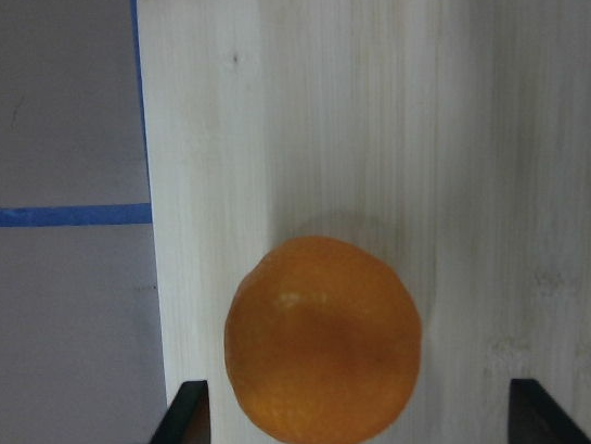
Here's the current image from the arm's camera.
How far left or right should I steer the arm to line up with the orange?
Roughly 0.010 m left.
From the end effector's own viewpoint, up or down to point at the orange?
Camera frame says up.
